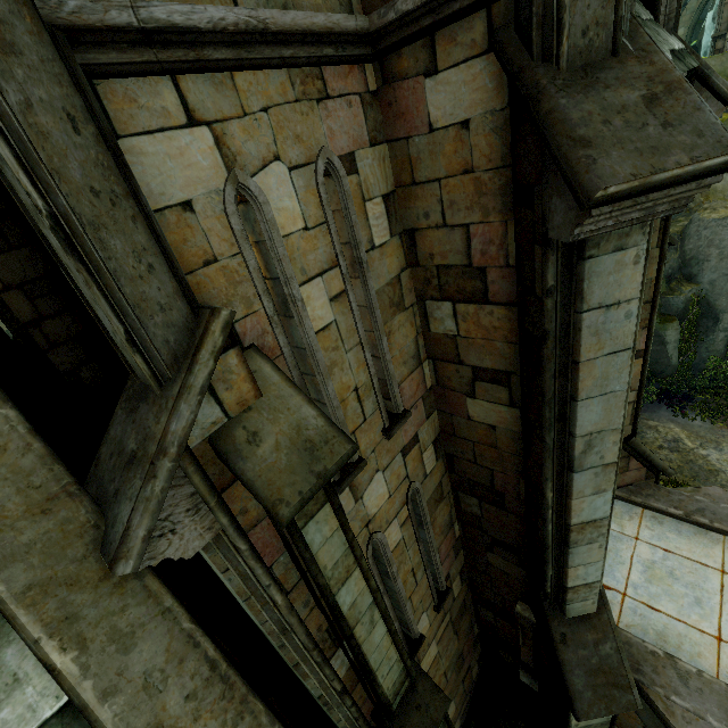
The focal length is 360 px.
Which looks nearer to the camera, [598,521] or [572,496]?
[572,496]

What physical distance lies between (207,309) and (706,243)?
71.1ft

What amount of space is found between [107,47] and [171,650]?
3426 mm

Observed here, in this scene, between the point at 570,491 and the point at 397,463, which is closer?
the point at 570,491

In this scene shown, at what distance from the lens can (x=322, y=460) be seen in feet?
8.63

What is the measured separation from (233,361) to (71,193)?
123cm

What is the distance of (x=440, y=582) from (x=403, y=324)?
5133 mm

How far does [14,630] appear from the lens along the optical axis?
6.65 ft

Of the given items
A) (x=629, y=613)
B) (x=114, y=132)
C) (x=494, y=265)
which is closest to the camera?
(x=114, y=132)

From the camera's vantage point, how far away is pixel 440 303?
14.6ft

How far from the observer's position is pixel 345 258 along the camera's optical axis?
3830 mm

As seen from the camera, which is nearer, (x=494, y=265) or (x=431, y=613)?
(x=494, y=265)

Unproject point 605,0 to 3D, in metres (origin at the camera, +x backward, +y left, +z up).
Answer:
(-2.33, -1.55, 2.33)

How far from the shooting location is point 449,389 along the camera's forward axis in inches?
202

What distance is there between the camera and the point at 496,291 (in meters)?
3.90

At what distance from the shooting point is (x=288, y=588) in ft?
10.8

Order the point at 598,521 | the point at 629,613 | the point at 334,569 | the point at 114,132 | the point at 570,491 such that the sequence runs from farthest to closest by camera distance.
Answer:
the point at 629,613
the point at 598,521
the point at 570,491
the point at 334,569
the point at 114,132

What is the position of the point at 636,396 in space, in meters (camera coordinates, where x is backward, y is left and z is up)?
(-7.09, -5.31, -0.63)

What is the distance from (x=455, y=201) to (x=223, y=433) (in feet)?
10.1

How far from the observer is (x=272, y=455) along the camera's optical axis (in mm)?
2539

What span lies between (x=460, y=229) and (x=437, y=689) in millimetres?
6238

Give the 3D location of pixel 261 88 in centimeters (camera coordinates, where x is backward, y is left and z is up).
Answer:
(-270, 76, 205)

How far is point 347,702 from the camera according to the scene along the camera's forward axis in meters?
4.22
